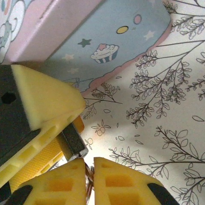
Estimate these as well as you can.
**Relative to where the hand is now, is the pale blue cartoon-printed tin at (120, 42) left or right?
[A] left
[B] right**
B

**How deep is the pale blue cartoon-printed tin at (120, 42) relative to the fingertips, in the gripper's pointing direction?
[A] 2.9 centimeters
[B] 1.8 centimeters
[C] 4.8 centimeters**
A

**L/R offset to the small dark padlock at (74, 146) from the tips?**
Left by 0.8 centimeters

